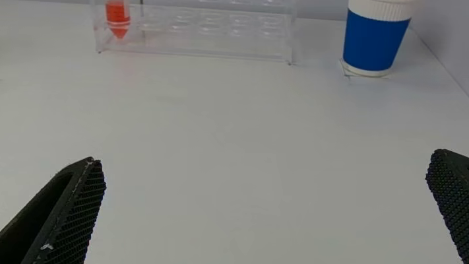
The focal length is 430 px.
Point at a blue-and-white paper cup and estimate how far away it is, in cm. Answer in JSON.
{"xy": [380, 13], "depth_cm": 44.8}
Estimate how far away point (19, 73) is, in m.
0.463
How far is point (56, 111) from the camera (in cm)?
40.7
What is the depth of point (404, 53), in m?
0.566
